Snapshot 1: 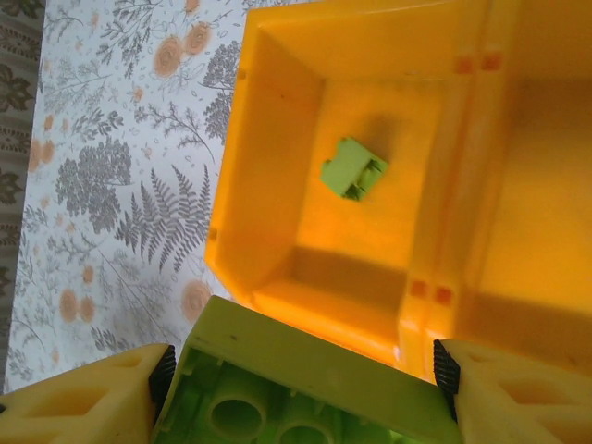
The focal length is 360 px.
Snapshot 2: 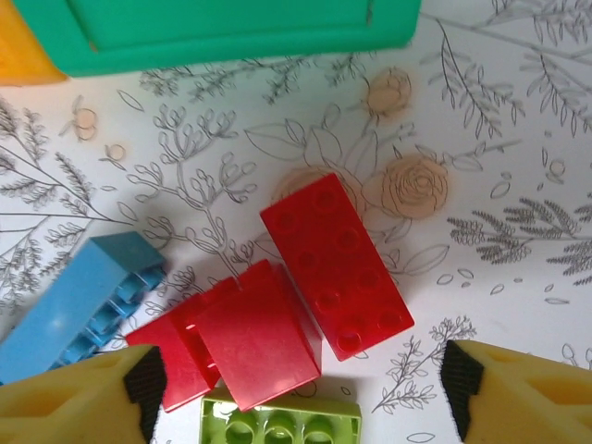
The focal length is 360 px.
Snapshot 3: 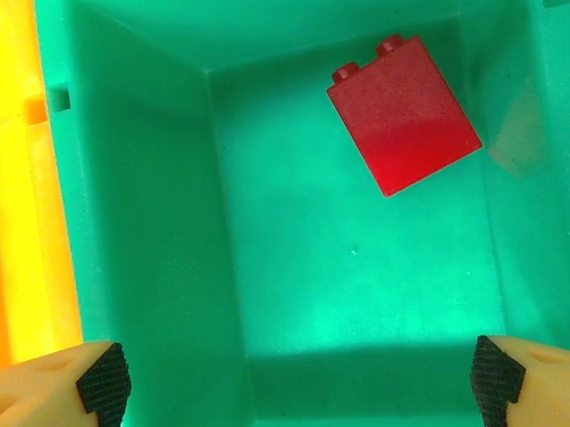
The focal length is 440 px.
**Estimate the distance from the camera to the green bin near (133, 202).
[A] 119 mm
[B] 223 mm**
A

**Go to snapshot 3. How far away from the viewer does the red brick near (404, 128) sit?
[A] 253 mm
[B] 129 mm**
B

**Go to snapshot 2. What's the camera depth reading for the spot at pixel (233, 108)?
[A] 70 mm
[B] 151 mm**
B

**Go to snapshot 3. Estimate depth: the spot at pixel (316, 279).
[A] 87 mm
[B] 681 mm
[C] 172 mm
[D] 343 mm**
C

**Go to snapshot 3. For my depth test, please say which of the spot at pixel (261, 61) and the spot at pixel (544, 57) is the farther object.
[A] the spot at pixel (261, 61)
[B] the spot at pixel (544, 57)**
A

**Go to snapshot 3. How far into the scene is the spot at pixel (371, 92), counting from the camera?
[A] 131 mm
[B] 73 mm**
A

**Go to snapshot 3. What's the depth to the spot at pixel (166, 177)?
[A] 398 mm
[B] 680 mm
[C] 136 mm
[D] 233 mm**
C

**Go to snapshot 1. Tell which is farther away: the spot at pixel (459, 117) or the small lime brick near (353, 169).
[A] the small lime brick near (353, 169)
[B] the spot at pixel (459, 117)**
A

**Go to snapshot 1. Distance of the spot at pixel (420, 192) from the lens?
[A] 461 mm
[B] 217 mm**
B

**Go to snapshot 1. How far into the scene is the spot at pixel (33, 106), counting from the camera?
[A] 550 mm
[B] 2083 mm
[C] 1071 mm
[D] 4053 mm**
A

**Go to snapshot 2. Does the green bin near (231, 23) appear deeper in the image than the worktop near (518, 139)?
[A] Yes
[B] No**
B

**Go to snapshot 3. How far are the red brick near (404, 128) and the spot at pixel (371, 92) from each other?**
15 mm

